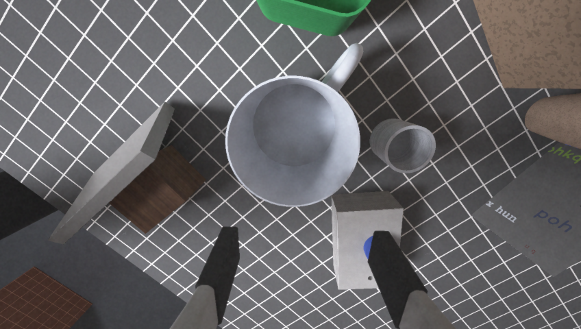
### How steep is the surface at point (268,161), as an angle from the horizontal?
86 deg

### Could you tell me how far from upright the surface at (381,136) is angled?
0 deg

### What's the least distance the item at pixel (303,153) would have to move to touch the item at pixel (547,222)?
0.189 m

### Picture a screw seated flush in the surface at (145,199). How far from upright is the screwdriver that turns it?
0 deg

